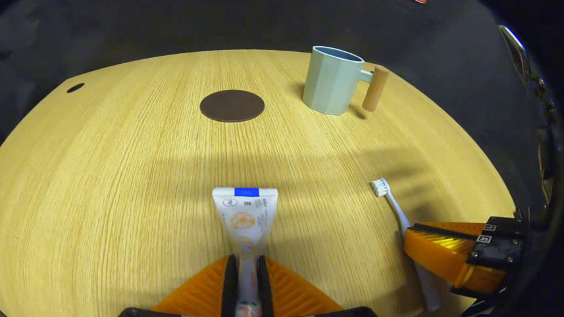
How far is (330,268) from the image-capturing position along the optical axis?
13.9 cm

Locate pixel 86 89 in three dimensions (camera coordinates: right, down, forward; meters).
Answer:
(-0.445, -0.203, 0.310)

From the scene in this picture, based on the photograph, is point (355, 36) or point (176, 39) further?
point (355, 36)

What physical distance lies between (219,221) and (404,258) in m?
0.173

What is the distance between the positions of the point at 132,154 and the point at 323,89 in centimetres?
25.0

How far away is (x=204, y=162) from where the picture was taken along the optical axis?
0.637ft

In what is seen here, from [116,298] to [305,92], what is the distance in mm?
345

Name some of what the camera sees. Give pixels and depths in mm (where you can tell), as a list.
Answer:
- coaster (231, 106): 272 mm
- white toothbrush (396, 209): 185 mm
- white toothpaste tube (246, 219)
- light wooden table (101, 180): 157 mm
- cup (332, 79): 245 mm

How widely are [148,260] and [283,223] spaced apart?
4.42 inches

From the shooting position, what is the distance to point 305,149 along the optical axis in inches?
9.05

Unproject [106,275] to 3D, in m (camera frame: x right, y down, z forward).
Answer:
(-0.130, 0.102, 0.093)

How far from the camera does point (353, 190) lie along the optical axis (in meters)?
0.199

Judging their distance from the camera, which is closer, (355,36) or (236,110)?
(236,110)

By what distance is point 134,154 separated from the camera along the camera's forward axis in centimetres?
19.1

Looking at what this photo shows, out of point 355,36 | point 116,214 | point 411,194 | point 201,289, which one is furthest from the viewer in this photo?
point 355,36

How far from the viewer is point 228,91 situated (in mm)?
307

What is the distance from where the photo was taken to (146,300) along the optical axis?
9.1 cm

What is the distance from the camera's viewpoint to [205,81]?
1.112 feet
